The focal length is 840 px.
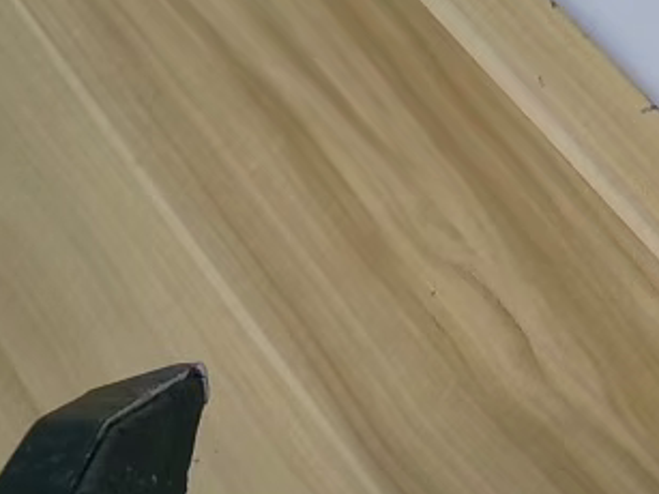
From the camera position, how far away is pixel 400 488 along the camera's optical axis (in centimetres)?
24.1

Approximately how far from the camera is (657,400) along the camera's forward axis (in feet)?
0.852

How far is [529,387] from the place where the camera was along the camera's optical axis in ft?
0.855

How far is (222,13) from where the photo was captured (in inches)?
13.45

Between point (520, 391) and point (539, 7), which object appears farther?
point (539, 7)

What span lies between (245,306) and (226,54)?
0.359 ft

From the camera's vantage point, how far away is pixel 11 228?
283 millimetres

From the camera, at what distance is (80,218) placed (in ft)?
0.941

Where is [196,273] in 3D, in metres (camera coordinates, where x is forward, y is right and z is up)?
(0.278, -0.042, -0.009)

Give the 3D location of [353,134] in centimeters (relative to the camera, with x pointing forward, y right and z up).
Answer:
(31.3, 0.9, 4.1)

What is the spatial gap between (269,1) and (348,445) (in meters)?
0.189

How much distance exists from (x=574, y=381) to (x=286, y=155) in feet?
0.420

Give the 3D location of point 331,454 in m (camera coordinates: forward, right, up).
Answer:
(0.247, 0.001, -0.062)

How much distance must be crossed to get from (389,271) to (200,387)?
180 mm

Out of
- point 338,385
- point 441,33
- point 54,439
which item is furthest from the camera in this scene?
point 441,33

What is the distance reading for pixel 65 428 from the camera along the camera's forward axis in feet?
0.256

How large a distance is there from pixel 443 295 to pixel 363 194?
0.048m

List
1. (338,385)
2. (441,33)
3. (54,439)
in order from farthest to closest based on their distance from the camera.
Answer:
1. (441,33)
2. (338,385)
3. (54,439)

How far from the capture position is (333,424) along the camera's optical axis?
252 mm

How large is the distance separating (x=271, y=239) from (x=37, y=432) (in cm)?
20.8

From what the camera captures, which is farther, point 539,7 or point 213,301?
point 539,7

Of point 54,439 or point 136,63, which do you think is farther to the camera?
point 136,63

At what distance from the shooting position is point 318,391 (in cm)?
25.7
